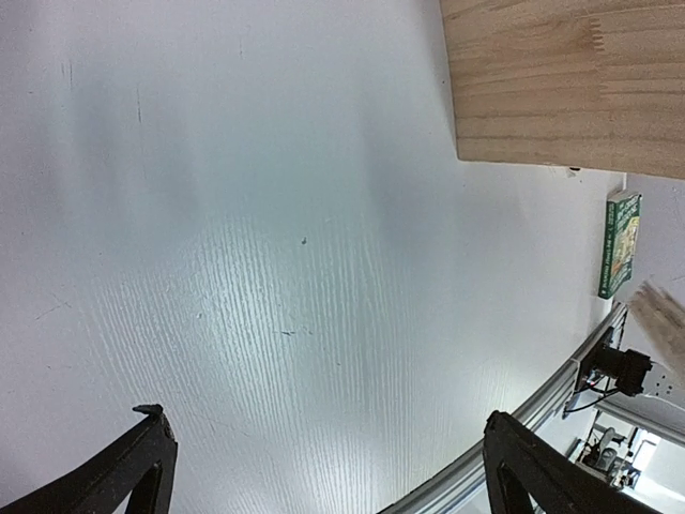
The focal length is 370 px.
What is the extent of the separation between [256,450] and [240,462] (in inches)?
0.63

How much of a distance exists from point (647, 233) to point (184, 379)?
91.3cm

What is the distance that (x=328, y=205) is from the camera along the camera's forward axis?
0.236 metres

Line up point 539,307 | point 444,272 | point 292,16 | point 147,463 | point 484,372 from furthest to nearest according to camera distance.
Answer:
point 539,307 → point 484,372 → point 444,272 → point 292,16 → point 147,463

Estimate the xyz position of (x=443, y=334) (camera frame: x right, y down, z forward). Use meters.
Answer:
(0.105, 0.078, 0.326)

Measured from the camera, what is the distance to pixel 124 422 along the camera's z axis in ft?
0.614

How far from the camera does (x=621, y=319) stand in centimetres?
70.7

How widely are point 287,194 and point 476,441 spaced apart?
1.391 feet

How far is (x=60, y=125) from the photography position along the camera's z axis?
0.470 ft

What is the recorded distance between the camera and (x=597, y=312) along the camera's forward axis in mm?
614

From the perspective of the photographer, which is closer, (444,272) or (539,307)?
(444,272)

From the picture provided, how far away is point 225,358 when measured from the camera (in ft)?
0.712

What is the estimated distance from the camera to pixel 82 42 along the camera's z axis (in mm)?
138

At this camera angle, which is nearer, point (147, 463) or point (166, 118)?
point (147, 463)

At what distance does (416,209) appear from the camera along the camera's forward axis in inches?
10.90

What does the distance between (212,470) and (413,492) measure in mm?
270

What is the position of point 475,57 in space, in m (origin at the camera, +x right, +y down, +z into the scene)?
(0.113, -0.153, 0.244)
